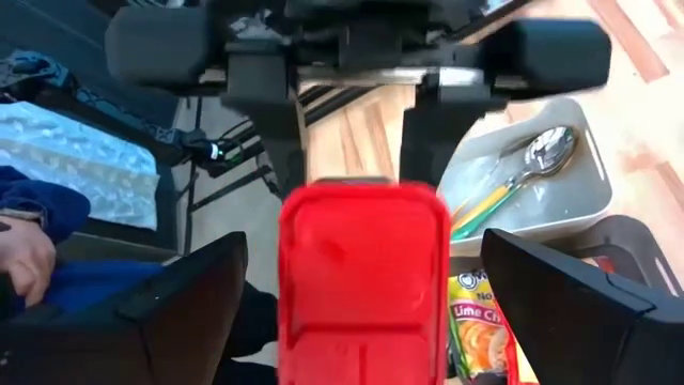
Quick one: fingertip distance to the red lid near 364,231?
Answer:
About 19 millimetres.
